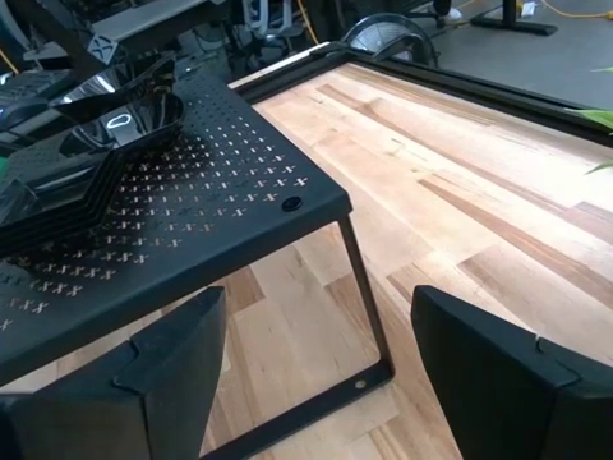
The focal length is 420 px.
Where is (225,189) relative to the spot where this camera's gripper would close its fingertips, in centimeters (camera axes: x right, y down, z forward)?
(-4.6, -3.9, 9.5)

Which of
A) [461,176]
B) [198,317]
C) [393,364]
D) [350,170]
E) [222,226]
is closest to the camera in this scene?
[198,317]

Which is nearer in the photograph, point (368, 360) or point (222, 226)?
point (222, 226)

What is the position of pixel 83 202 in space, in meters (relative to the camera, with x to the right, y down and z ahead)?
(-0.105, -0.013, 0.187)

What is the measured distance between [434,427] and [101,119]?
292 millimetres

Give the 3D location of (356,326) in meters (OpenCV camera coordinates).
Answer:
(0.034, 0.066, 0.287)

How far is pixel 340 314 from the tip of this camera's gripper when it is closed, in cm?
19.5

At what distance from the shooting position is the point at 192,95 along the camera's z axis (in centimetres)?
34.1

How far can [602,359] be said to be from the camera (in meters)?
0.228

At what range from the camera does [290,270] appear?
350mm

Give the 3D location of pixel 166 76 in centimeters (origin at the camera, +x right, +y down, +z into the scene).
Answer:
(-10.6, -11.6, 30.5)

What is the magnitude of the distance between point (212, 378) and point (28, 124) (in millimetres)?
1000

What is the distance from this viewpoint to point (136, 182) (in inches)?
9.48

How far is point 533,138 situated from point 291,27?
10.775 ft

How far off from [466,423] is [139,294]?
0.126 metres

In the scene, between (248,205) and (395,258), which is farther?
(395,258)

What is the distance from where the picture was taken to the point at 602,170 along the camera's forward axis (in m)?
0.344

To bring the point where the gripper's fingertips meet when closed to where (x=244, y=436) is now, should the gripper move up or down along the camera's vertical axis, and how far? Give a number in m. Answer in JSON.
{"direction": "down", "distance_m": 0.104}

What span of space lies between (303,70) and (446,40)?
3.066 meters

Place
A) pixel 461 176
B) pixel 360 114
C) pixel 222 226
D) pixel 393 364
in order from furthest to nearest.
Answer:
pixel 360 114
pixel 461 176
pixel 393 364
pixel 222 226

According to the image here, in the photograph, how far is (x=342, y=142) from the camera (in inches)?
20.08

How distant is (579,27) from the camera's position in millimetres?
2790

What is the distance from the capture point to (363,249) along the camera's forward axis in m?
0.347

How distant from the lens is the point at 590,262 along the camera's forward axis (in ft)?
0.913

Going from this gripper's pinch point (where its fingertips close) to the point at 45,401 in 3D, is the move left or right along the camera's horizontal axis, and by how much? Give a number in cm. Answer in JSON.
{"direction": "left", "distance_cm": 2.9}

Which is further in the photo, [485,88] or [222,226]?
[485,88]

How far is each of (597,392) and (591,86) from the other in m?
2.646
